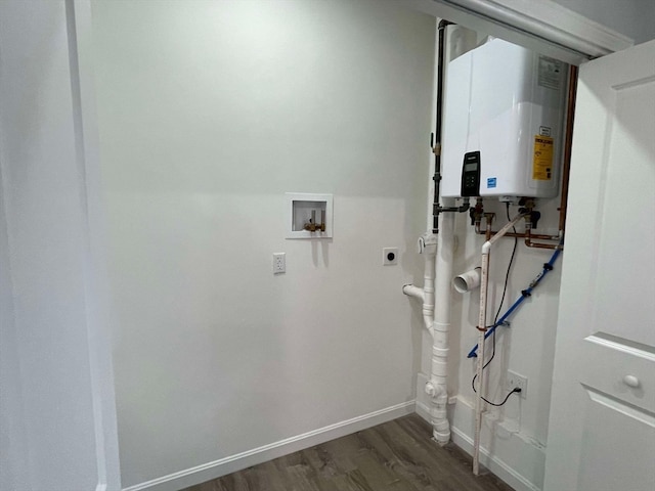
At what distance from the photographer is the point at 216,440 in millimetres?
1742

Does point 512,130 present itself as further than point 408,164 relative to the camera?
No

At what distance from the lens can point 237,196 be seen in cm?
167

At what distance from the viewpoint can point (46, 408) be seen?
0.44 meters

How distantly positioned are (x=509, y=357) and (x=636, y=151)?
3.82ft

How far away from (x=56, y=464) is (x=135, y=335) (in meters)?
1.21

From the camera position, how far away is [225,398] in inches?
68.4

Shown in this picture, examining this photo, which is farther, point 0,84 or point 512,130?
point 512,130

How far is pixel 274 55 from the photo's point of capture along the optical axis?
1687mm

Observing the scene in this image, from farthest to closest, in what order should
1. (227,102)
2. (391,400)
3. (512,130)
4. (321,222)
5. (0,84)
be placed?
(391,400) → (321,222) → (227,102) → (512,130) → (0,84)

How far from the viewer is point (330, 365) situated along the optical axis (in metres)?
2.01

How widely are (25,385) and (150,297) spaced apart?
4.10 feet

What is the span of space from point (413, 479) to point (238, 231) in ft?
5.41

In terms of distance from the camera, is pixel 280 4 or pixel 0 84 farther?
pixel 280 4

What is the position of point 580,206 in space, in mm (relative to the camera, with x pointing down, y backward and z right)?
(-142, -1151, 915)

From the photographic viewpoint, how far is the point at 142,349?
155 cm

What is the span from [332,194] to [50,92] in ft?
4.98

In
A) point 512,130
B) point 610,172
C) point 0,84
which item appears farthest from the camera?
point 512,130

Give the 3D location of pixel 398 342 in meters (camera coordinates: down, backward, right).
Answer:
(0.67, -2.22, 0.50)

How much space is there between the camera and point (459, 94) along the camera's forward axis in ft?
5.31

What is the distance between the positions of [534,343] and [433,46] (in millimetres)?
1914

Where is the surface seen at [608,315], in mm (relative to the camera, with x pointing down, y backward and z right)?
(239, -1088, 959)

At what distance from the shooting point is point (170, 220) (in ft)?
5.09
